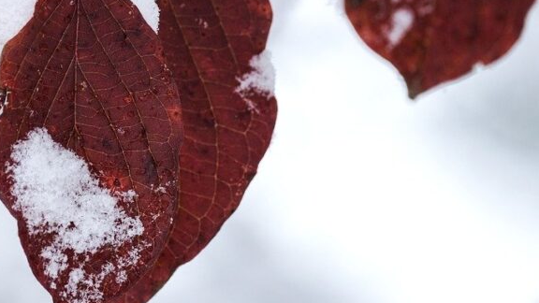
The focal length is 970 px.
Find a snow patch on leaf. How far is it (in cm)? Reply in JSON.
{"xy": [70, 217], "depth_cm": 12.4}
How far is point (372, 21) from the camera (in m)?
0.131
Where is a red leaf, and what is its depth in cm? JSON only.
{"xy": [209, 77], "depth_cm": 13.6}
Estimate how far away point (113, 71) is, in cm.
12.4
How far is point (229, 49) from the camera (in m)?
0.134
